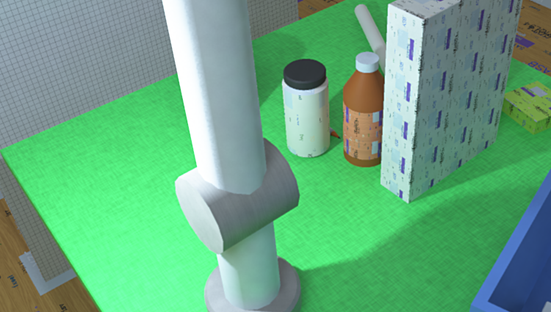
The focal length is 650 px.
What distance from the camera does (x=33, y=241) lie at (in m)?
1.527

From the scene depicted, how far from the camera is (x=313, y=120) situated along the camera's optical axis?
910mm

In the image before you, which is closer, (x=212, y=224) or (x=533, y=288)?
(x=212, y=224)

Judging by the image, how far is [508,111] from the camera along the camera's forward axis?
99.8cm

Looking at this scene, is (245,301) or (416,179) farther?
(416,179)

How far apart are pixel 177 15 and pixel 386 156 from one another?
1.464 ft

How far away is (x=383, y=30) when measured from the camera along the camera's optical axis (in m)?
1.215

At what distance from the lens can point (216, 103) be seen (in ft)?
1.770

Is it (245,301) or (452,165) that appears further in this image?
(452,165)

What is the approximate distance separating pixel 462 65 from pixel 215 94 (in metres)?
0.382

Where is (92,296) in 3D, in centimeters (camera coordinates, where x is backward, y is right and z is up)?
(-80.9, -22.5, -17.3)

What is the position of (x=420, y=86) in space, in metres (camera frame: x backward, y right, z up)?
(-0.753, 0.168, 0.081)

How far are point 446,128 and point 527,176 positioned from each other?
154 mm

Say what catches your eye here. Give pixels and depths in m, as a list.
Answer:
- box (446, 76): 0.779 m
- bottle (364, 112): 0.873 m
- jar (306, 107): 0.895 m

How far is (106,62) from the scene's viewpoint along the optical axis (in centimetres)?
139.6

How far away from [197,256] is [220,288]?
9.5cm

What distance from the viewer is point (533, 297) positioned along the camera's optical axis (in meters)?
0.748

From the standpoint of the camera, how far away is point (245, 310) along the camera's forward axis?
2.387 feet
